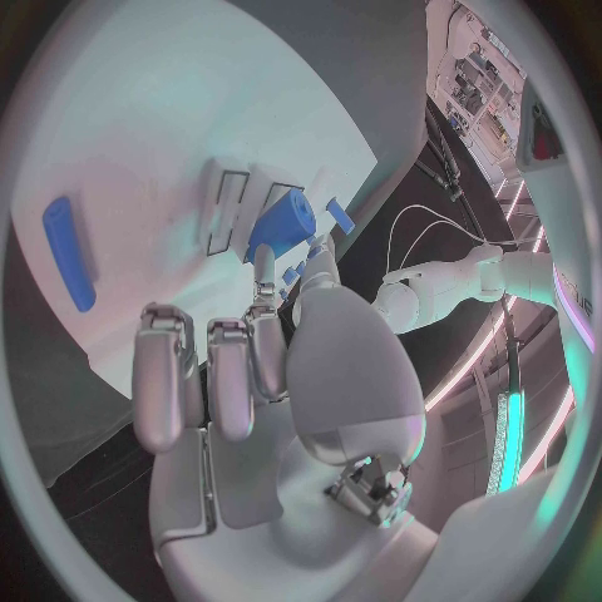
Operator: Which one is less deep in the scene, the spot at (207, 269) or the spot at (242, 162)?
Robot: spot at (242, 162)
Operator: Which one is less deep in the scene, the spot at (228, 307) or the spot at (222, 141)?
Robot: spot at (222, 141)
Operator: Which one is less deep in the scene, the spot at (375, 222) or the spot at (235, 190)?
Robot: spot at (235, 190)
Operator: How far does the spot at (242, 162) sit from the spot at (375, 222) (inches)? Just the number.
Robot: 27.0
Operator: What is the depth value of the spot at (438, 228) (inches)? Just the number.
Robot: 19.7
